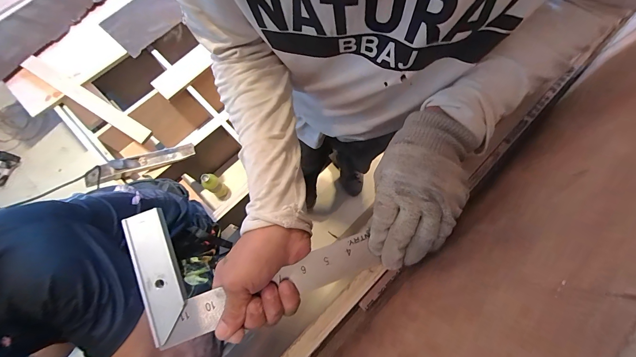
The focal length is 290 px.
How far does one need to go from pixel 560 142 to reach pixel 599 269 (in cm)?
19.0

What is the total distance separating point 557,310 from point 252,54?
0.342 metres

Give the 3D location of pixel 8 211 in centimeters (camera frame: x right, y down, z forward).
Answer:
(-43.0, 4.6, 40.6)

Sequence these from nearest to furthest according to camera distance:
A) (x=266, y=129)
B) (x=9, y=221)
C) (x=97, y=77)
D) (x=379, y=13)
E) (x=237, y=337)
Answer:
(x=379, y=13) < (x=237, y=337) < (x=266, y=129) < (x=9, y=221) < (x=97, y=77)

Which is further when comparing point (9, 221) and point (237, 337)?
point (9, 221)

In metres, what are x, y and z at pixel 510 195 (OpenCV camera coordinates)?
(0.172, 0.016, 0.262)

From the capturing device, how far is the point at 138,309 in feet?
1.413

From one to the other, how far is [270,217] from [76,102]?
1244 millimetres

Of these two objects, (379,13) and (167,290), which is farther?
(167,290)

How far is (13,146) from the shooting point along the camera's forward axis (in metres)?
1.298

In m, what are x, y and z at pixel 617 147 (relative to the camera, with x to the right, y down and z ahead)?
(0.190, -0.020, 0.185)

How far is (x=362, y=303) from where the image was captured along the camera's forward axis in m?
0.302

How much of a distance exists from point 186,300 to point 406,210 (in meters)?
0.231

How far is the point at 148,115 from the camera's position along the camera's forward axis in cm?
116.1

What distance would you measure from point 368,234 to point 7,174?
168.9 cm

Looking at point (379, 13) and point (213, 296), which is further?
point (213, 296)

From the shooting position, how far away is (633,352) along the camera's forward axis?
8.7 cm

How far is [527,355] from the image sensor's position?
0.117 meters

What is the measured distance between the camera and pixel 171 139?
1.361m

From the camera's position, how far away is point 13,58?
1.056 m

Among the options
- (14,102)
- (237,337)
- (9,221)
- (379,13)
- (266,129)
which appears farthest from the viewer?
(14,102)

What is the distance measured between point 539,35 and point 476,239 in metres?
0.211

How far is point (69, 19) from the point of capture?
1.142 meters
